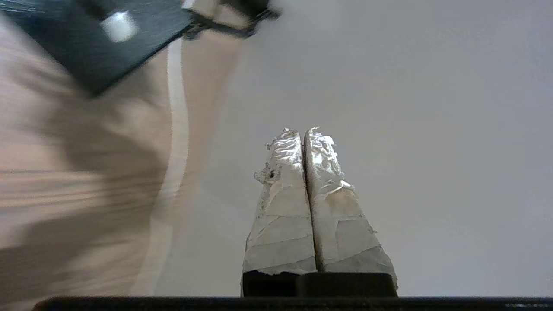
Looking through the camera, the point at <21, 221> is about 0.457 m away.
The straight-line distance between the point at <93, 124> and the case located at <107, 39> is 0.208 m.
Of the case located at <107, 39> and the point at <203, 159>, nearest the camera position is the case located at <107, 39>.
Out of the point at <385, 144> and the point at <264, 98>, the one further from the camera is the point at <264, 98>.
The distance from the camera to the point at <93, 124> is 0.478 m.
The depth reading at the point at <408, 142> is 0.374 m.
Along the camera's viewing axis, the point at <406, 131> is 0.377 m out.
